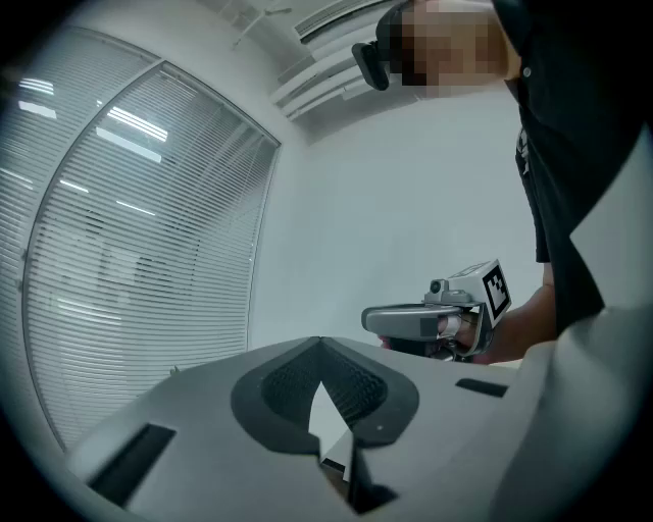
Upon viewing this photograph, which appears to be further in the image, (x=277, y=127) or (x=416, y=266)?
(x=277, y=127)

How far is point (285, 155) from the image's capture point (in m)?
1.09

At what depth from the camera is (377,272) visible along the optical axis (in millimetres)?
706

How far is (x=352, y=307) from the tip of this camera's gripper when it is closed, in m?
0.65

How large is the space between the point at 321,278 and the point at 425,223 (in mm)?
595

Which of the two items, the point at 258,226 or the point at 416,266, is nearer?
the point at 416,266

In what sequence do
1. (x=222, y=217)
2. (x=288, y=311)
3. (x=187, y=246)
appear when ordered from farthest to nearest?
(x=288, y=311) → (x=222, y=217) → (x=187, y=246)

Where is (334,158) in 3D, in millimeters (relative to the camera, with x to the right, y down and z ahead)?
(59, -765, 1017)

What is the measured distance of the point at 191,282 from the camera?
585mm

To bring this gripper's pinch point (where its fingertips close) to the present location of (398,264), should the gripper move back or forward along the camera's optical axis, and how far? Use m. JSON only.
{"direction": "forward", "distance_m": 0.558}

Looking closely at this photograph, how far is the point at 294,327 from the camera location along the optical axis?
84.2 cm

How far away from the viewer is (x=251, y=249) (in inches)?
34.92

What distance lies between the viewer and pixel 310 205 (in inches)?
38.84

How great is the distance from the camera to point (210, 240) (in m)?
0.67

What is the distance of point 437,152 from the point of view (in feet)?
2.18

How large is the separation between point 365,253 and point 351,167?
1.992 ft

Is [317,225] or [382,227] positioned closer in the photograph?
[382,227]

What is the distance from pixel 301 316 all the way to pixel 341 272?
0.34m

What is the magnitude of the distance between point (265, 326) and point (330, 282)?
1.615 ft

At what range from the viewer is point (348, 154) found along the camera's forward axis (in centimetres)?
96.5

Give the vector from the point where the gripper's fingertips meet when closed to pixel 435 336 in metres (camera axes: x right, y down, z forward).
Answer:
(0.089, 0.014, 0.002)

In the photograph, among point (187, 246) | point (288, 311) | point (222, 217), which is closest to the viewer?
point (187, 246)

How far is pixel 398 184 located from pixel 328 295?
2.350 ft

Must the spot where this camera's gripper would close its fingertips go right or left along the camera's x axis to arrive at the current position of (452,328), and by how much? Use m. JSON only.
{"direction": "right", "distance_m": 0.114}

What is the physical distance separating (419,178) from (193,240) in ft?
3.90

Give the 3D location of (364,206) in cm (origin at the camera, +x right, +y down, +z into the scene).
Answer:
(21.5, -30.6, 81.5)

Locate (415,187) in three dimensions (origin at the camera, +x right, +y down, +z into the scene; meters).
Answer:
(0.468, -0.389, 0.693)
